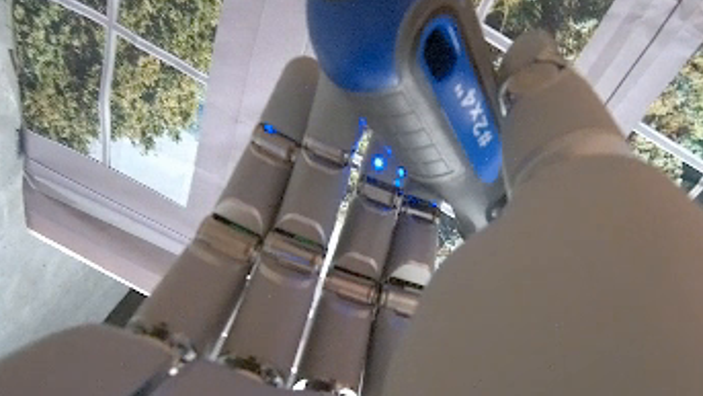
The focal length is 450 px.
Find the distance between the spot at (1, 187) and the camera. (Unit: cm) roughly 86.2 cm
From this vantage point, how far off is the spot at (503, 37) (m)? roughly 0.520 m
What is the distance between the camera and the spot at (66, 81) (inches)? roughly 26.7 in
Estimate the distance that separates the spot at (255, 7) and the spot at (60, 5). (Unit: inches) roughly 9.7 in
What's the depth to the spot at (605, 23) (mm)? roughly 491 mm
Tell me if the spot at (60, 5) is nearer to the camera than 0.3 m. no
